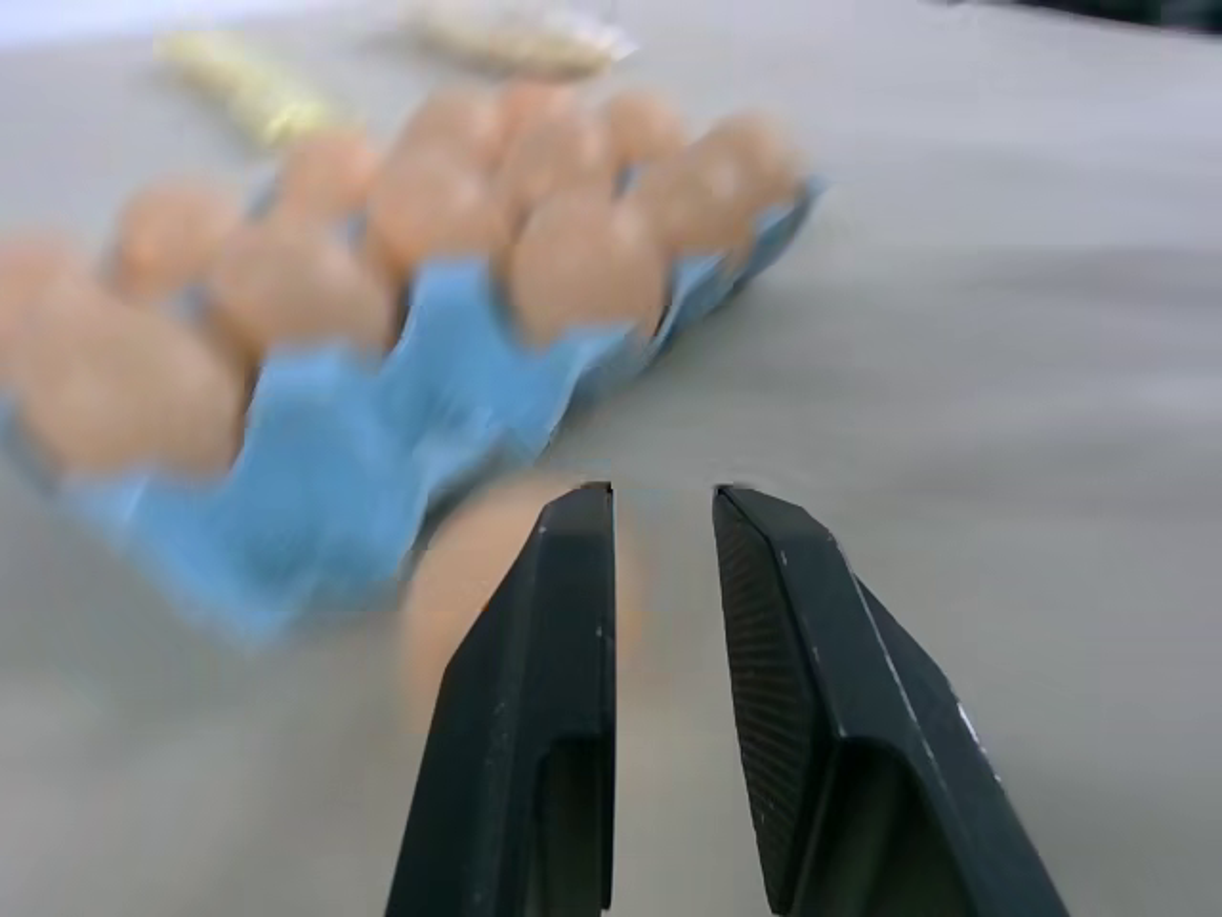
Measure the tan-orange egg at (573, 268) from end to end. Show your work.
Actual span ≈ 4.0 cm
Edges: (509, 273), (667, 261)
Span in the image = √((667 − 509)² + (273 − 261)²) = 158 px
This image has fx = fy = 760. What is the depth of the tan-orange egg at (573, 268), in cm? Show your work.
Depth = focal length × actual span / span in the image = 760 × 4.0 / 158 = 19.2 cm
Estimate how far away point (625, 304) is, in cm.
18.5
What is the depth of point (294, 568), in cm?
15.2
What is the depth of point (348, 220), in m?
0.208
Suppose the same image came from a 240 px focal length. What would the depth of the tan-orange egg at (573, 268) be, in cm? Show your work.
Depth = focal length × actual span / span in the image = 240 × 4.0 / 158 = 6.1 cm
